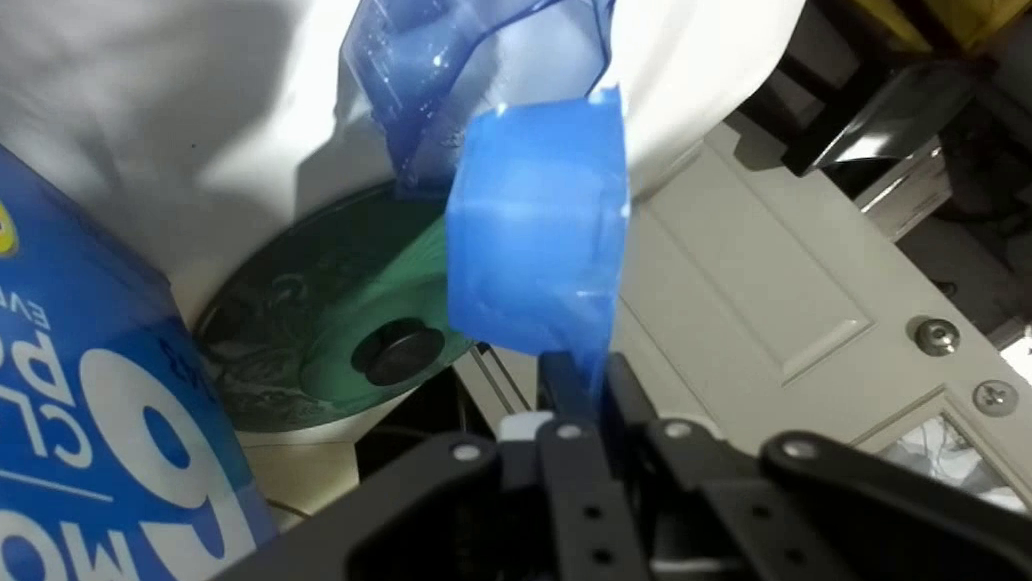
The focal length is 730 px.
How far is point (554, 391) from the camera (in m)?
0.148
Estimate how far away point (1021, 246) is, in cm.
316.7
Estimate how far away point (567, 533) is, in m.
0.094
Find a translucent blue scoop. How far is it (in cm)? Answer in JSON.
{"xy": [538, 228], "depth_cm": 15.9}
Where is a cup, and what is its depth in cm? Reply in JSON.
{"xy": [489, 38], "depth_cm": 22.4}
